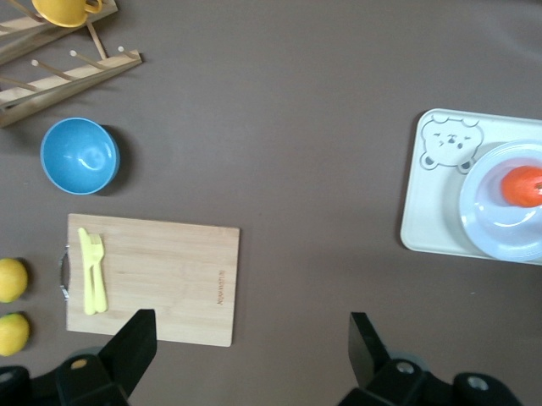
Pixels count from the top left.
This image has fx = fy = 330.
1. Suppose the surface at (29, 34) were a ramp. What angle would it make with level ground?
85°
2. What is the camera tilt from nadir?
5°
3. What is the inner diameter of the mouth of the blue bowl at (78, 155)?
5 inches
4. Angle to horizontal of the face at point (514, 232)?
1°
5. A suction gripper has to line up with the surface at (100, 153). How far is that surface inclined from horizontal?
9°
